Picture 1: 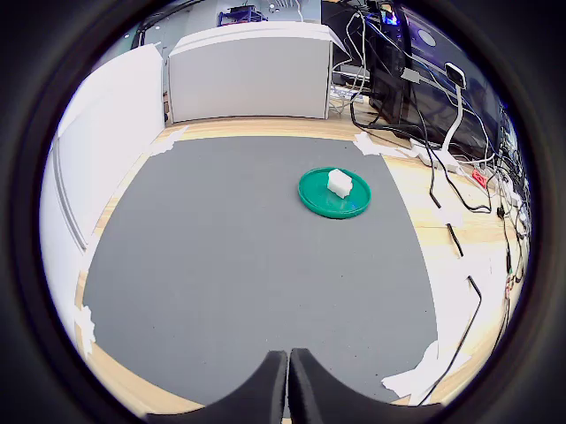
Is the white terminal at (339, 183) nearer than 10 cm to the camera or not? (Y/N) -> N.
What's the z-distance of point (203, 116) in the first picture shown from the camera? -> 46.1 cm.
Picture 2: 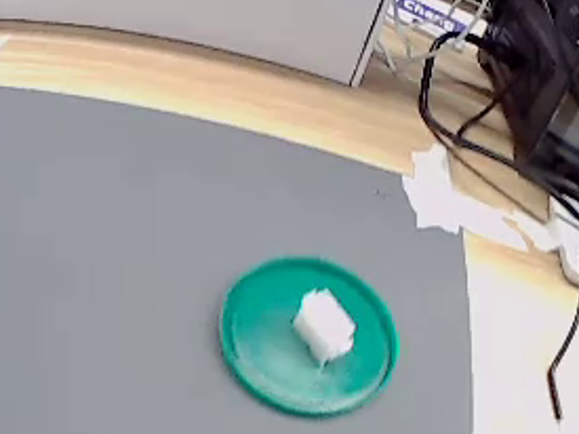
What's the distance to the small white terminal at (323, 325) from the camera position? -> 26.9 cm.
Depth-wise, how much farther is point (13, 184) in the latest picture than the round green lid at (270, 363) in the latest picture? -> 4.1 cm.
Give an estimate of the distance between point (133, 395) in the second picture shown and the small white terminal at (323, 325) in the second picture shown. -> 9.0 cm.
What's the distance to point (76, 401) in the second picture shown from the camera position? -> 23.1 cm.
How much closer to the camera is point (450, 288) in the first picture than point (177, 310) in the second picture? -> 8.3 cm.
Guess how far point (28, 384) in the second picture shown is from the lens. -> 23.0 cm.
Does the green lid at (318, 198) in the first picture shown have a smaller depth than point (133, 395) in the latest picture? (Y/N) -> N.
